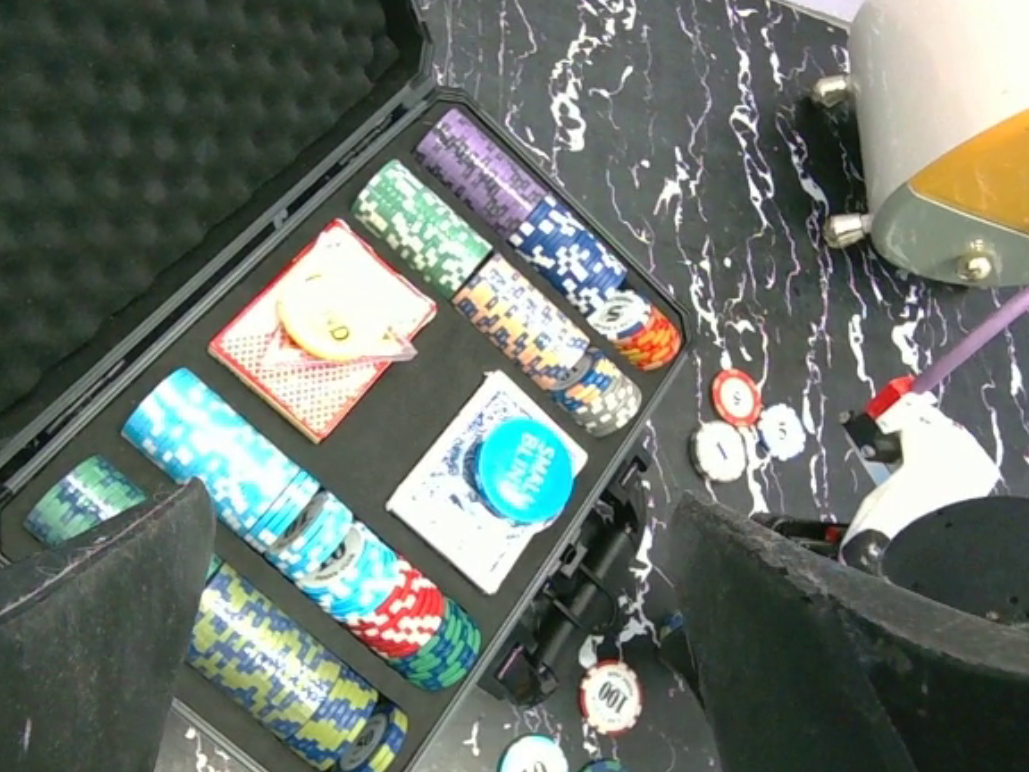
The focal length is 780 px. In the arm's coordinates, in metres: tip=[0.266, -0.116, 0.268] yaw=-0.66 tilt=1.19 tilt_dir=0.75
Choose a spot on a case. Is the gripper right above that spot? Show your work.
Case: at (36, 159)
Where the gripper would land: (261, 573)
Error right in the picture ≈ -0.104 m
Error up in the picture ≈ 0.154 m
Picture right, in the arm's axes = (cos(yaw), sin(yaw)) = (cos(-0.66), sin(-0.66)) = (0.790, -0.613)
Picture up, in the arm's axes = (-sin(yaw), cos(yaw)) = (0.613, 0.790)
Move = error right × picture right + error up × picture up = -0.104 × (0.790, -0.613) + 0.154 × (0.613, 0.790) = (0.012, 0.185) m
New position = tip + move = (0.266, -0.116) + (0.012, 0.185) = (0.278, 0.069) m
Length of the move = √(0.012² + 0.185²) = 0.185 m
Lined up (within 0.02 m)? 0.185 ≥ 0.02, so no
